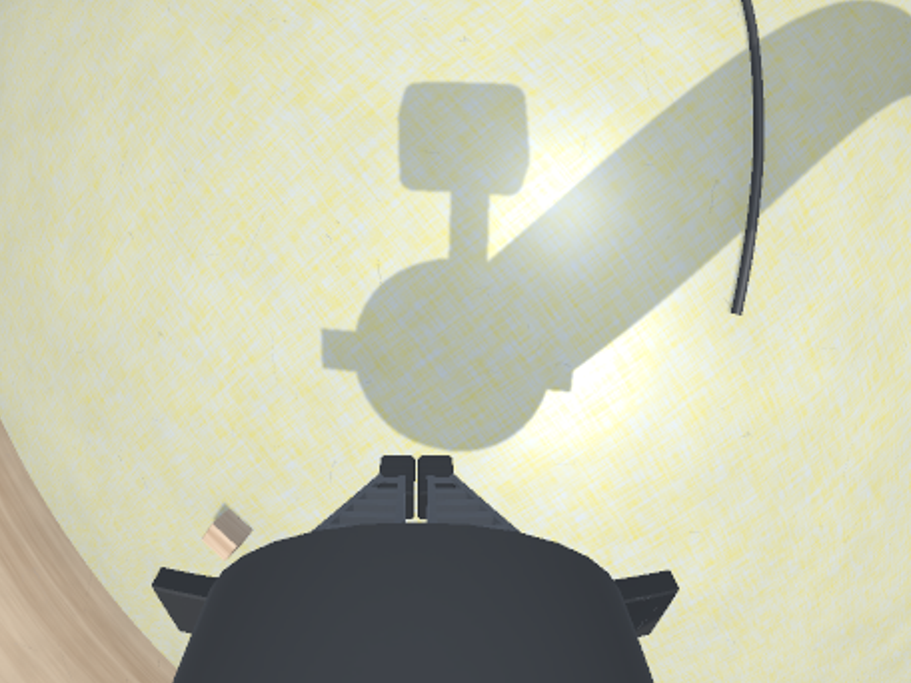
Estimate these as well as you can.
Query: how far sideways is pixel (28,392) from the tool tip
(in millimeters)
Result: Left by 317 mm
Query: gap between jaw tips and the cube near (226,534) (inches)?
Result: Approx. 6.1 in
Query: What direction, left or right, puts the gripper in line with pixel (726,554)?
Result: Right
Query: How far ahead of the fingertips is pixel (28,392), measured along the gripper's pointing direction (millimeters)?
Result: Approx. 132 mm
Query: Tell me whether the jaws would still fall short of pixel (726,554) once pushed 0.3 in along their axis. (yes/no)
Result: Yes
